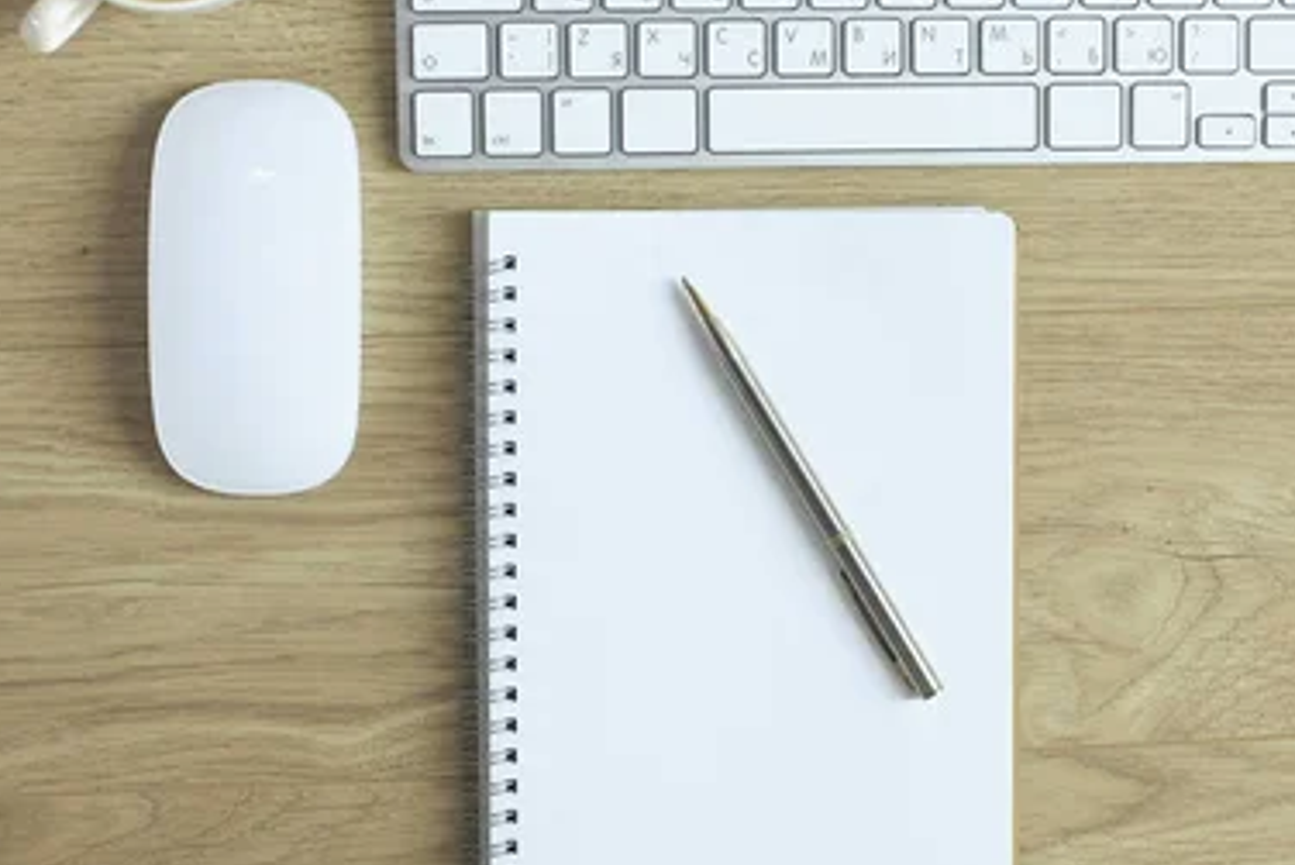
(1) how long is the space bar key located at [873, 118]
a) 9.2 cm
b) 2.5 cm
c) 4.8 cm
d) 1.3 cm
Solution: a
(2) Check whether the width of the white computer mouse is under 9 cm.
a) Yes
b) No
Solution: a
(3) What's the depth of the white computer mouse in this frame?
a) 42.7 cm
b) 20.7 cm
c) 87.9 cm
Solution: c
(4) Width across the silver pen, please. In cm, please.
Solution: 0.8 cm
